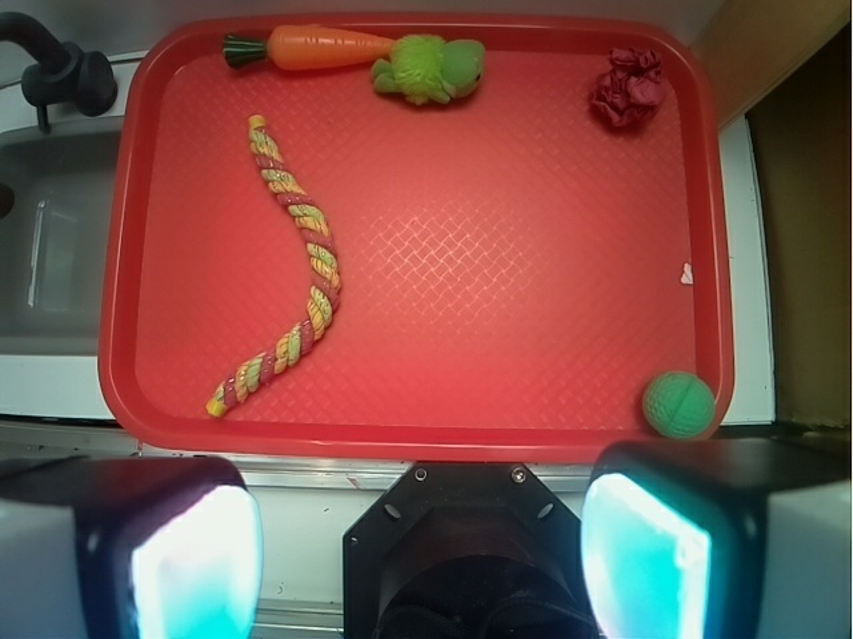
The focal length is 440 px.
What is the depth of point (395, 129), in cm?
31.1
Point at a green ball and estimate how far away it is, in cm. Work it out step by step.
Location: (680, 405)
Edge pixels: (643, 405), (715, 405)
Span in pixels = 715 − 643 = 72 px
Actual span ≈ 4.5 cm
Depth = focal length × actual span / span in pixels = 440 × 4.5 / 72 = 27.5 cm
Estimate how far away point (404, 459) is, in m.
0.280
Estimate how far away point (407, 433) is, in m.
0.288
